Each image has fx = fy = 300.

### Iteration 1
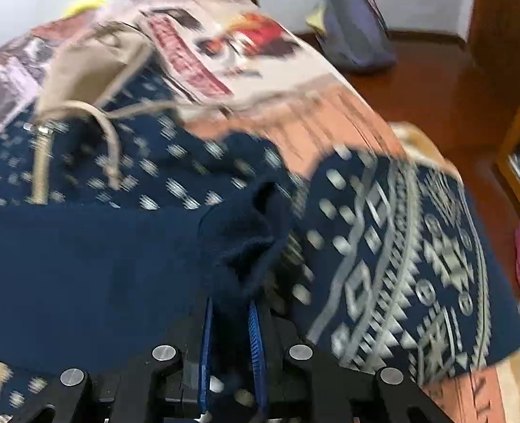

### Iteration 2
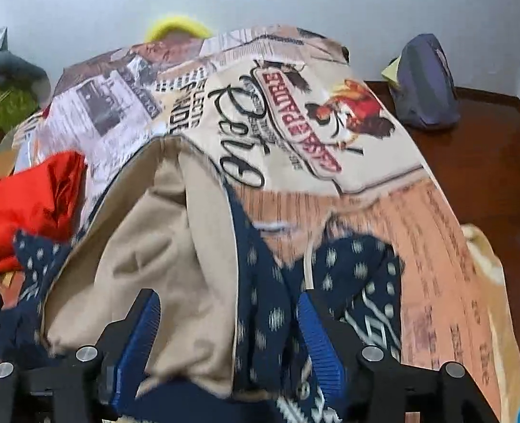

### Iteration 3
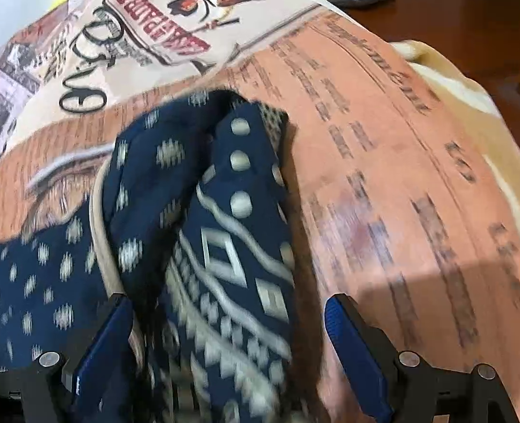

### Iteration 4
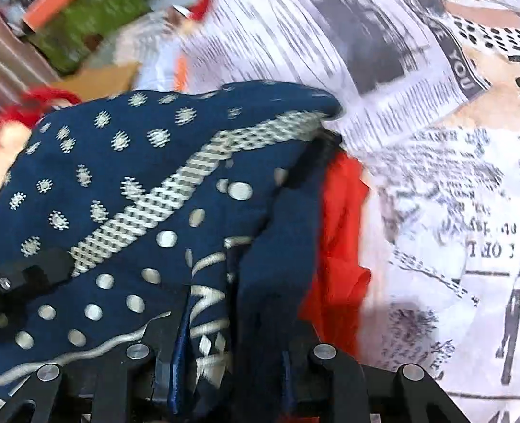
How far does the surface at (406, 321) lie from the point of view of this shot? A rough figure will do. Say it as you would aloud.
One hundred sixty-five millimetres
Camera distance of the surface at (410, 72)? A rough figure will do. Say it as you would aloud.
Two hundred forty-two millimetres
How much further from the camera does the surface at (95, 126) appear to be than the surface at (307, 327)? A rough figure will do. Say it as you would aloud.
Thirty-six millimetres
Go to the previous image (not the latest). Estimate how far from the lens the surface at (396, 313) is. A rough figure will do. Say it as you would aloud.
One hundred millimetres
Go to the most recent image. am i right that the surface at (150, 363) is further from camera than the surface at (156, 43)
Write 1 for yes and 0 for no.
0
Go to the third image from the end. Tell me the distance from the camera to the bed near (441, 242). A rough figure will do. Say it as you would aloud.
Two hundred sixty-seven millimetres
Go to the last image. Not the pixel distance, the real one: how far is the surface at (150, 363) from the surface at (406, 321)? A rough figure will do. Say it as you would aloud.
One hundred sixty-one millimetres
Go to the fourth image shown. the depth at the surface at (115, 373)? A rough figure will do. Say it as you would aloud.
Fifty-nine millimetres
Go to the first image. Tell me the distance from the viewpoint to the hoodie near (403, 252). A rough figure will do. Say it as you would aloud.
One hundred fifty-five millimetres
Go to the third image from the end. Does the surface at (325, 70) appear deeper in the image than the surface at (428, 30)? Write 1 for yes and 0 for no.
0
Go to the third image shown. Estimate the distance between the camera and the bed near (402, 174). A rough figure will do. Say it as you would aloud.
One hundred twenty millimetres
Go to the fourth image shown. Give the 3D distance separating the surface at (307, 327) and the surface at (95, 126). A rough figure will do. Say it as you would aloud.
One hundred twenty-six millimetres
